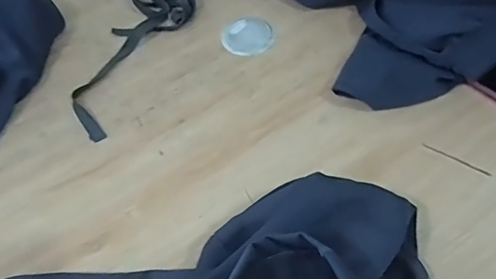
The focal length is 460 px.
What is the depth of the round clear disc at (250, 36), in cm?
57.6
